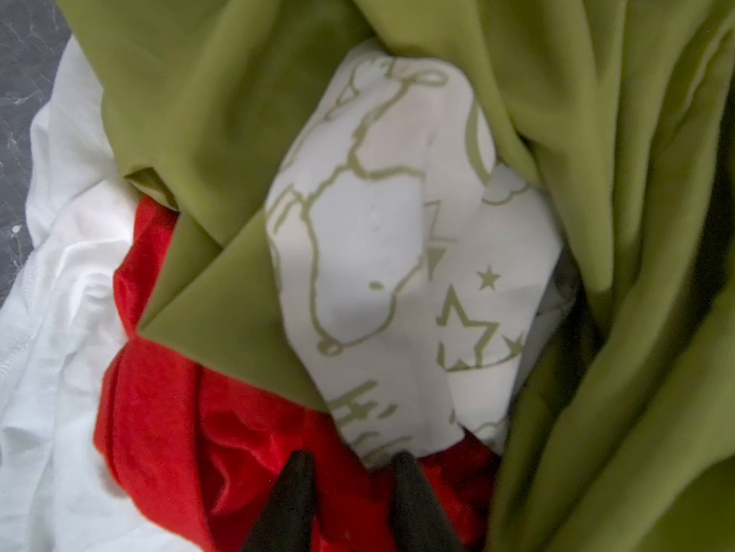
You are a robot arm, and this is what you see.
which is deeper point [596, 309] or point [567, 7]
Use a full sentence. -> Comparing point [567, 7] and point [596, 309], the more distant object is point [596, 309].
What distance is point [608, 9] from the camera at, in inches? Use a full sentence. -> The photo places point [608, 9] at a depth of 3.4 in.
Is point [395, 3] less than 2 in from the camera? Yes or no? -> No.
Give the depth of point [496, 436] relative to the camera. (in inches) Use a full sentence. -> From the viewpoint of this photo, point [496, 436] is 4.2 in away.
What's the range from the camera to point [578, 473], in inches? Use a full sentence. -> Point [578, 473] appears at a camera distance of 3.7 in.
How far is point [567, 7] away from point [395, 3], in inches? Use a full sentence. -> A straight line from point [567, 7] to point [395, 3] would be 1.5 in long.
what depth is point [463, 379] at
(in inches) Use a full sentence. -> The camera is separated from point [463, 379] by 3.9 in.
